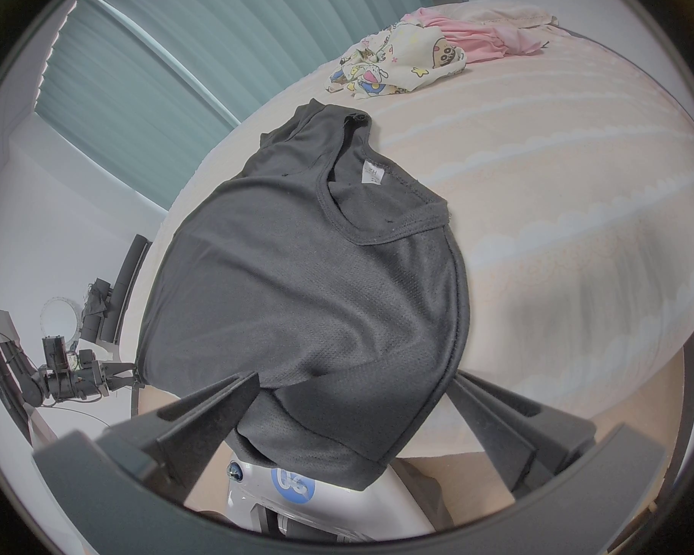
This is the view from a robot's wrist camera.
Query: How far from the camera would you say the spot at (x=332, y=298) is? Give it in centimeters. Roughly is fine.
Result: 13
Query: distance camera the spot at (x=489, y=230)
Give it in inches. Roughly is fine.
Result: 4
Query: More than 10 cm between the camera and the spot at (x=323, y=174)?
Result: Yes.
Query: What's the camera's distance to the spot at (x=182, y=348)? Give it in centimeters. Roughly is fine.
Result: 20
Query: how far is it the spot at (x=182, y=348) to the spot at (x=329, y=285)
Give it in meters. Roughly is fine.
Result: 0.22
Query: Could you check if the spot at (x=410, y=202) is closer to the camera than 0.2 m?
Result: Yes.
